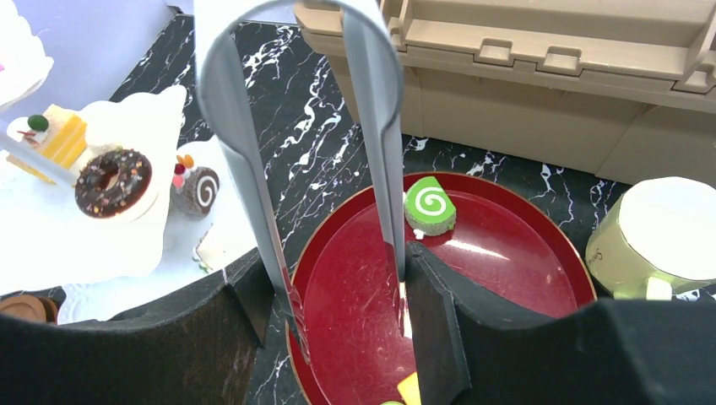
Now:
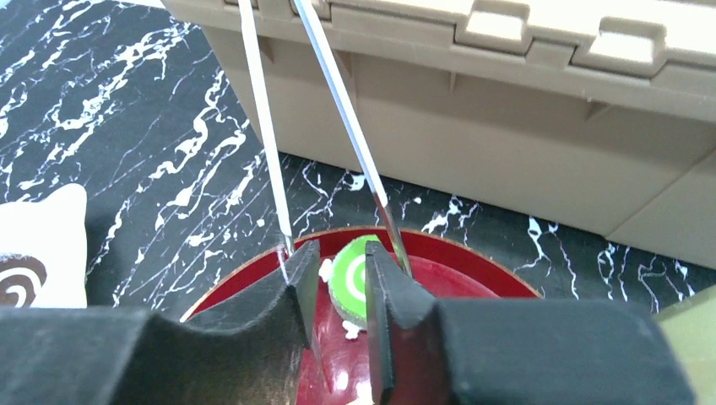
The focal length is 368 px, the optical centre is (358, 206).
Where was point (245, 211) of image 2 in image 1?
[345, 166]
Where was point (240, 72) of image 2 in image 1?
[344, 76]
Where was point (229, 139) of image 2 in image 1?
[330, 119]
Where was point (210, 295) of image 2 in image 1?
[329, 219]
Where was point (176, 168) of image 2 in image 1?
[296, 140]
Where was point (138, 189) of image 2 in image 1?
[274, 155]
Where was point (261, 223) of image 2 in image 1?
[357, 173]
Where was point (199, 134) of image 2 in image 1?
[309, 116]
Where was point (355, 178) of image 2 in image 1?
[418, 142]
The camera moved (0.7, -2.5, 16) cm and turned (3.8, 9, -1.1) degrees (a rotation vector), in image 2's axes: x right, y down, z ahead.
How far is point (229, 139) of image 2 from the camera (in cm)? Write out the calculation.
Same point in image 1: (330, 119)
Lens distortion: small
Corrected for the turn = (330, 119) rotated by (-3.8, -9, 1.1) degrees = (273, 142)
Parallax in x = 273 − 229 = 44 px
Pixels from centre = 273 − 358 = -85 px
Depth = (focal length × move right − pixels from centre × move ahead) ÷ parallax = (368 × 0.7 − (-85) × 16) ÷ 44 = (257.6 − (-1360)) ÷ 44 = 1617.6 ÷ 44 = 36.8 cm
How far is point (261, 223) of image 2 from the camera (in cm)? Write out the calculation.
Same point in image 1: (357, 173)
Lens distortion: small
Corrected for the turn = (357, 173) rotated by (-3.8, -9, 1.1) degrees = (299, 197)
Parallax in x = 299 − 261 = 38 px
Pixels from centre = 299 − 358 = -59 px
Depth = (focal length × move right − pixels from centre × move ahead) ÷ parallax = (368 × 0.7 − (-59) × 16) ÷ 38 = (257.6 − (-944)) ÷ 38 = 1201.6 ÷ 38 = 31.6 cm
